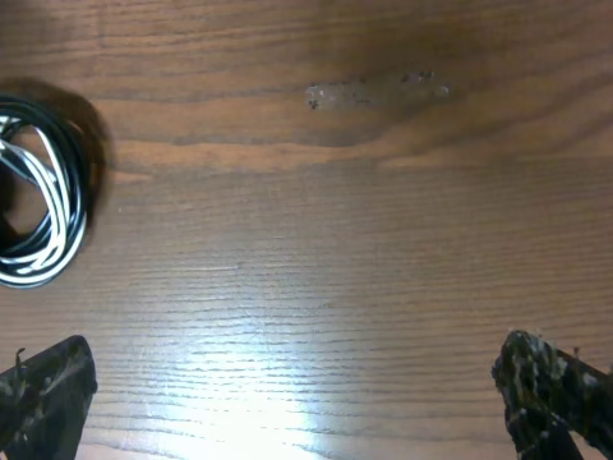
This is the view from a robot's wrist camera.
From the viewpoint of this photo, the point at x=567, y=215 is 24.1cm away.
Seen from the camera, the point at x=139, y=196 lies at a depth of 25.4cm.
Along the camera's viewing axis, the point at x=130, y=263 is 25.6cm out.
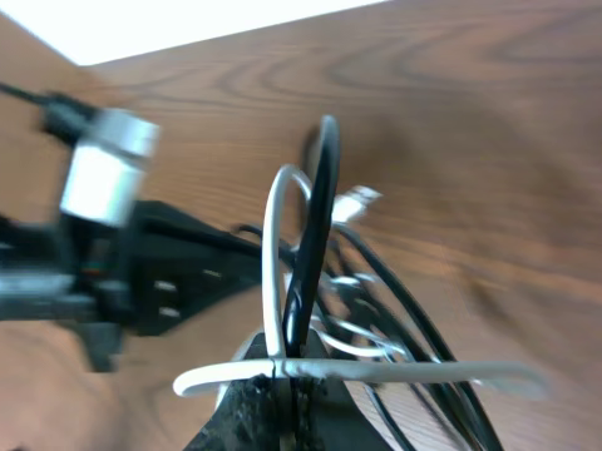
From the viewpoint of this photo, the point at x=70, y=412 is 56.7cm away.
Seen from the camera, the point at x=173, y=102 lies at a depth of 69.6cm.
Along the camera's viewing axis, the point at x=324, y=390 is 6.7cm out.
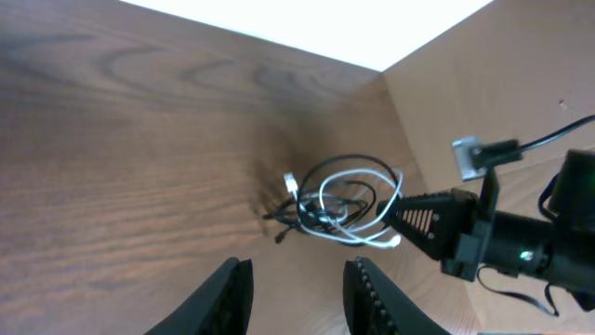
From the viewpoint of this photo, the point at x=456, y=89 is 82.3cm away.
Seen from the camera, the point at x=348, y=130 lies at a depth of 69.1cm.
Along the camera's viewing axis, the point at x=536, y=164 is 72.7cm out.
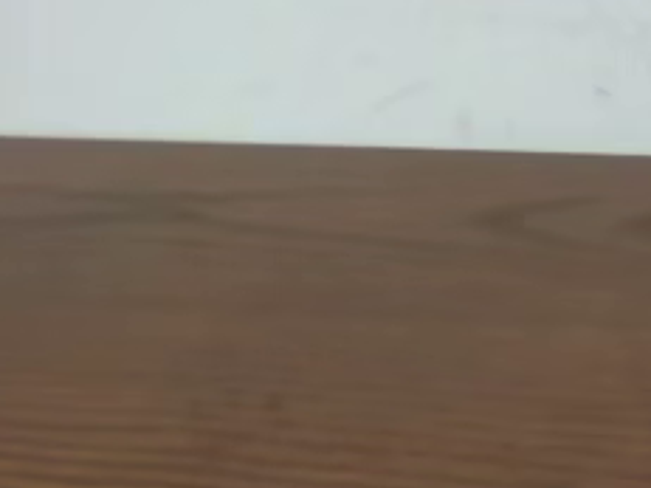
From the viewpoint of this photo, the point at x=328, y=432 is 37.5cm away.
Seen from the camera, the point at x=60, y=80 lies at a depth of 66.2cm.
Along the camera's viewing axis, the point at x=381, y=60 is 60.1cm out.
